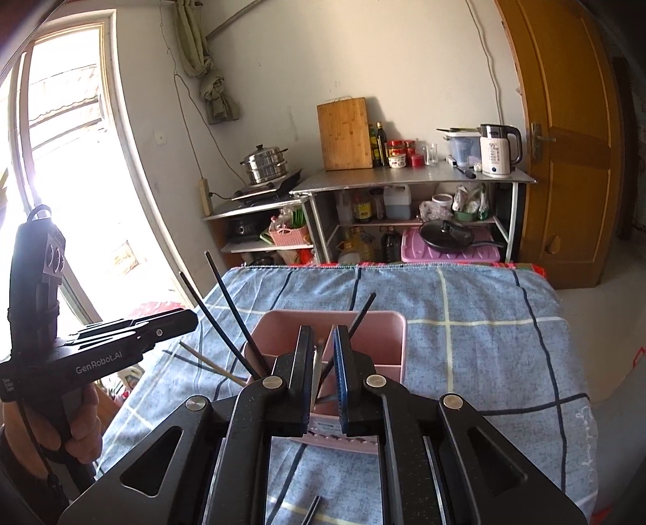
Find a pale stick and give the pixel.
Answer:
(316, 376)

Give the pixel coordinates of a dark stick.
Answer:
(312, 509)

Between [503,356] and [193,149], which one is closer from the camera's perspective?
[503,356]

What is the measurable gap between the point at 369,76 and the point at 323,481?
5.472 feet

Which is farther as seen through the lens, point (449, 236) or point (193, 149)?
point (193, 149)

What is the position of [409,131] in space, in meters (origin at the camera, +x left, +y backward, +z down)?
(-0.515, -1.228, -0.823)

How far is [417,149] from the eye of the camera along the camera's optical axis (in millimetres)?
1273

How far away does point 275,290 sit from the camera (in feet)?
1.778

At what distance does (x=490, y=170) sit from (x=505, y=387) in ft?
3.231

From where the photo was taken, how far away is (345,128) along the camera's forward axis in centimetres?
129.3

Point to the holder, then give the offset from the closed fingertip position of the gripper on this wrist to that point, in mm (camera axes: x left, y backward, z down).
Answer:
(388, 343), offset (-65, -103, 35)

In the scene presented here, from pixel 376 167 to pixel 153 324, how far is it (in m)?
1.412

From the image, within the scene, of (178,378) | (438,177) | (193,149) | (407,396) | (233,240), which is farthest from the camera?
(233,240)

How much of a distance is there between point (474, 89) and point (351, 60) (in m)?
0.744

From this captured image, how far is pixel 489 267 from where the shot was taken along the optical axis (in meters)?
0.414

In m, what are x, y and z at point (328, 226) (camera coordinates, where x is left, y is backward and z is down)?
(-0.040, -1.403, -0.256)

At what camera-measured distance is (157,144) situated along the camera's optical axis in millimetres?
1056

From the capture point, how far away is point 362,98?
1.167 metres

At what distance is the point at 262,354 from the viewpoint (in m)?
0.239

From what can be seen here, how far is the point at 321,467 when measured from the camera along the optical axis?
220 mm
